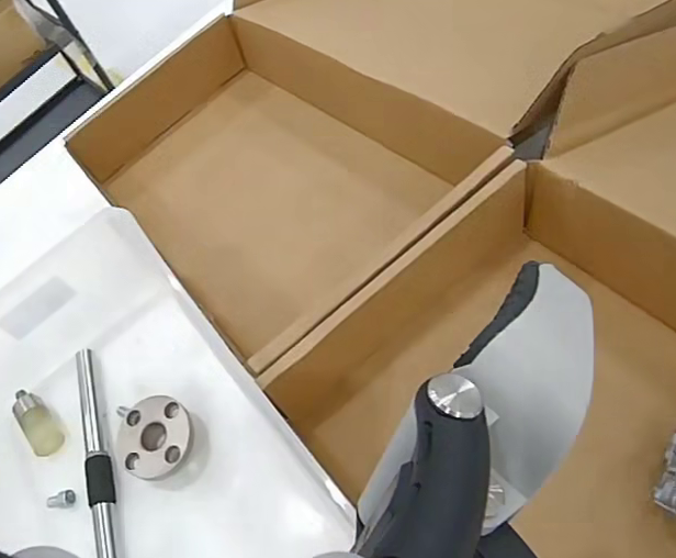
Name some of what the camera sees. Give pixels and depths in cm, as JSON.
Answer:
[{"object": "round flange", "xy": [153, 436], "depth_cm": 36.5}, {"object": "rod", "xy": [94, 447], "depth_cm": 36.6}, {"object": "little bottle", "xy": [36, 424], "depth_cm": 37.1}, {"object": "tiny screw", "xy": [59, 500], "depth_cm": 35.2}]

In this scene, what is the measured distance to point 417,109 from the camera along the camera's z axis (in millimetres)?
406

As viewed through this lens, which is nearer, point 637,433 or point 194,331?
point 637,433

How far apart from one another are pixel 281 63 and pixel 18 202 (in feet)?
1.06

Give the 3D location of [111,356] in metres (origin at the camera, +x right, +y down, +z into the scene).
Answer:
(-0.191, 0.069, 0.409)

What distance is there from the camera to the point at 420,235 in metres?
0.34

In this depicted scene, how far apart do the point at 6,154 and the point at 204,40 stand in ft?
4.10

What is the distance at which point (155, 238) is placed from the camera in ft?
1.51

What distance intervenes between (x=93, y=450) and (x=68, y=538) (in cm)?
5.9

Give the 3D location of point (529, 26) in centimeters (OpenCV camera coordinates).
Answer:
(14.8, -19.7, 44.8)

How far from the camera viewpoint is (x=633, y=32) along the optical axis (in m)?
0.37

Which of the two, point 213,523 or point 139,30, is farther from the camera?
point 139,30

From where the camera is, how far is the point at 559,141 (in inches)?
13.64

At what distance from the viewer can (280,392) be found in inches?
12.66

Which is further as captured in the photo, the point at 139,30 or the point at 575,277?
the point at 139,30

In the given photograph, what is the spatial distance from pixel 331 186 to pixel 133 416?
9.58 inches

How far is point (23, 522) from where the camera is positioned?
35.0cm

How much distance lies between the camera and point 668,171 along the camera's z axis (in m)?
0.34
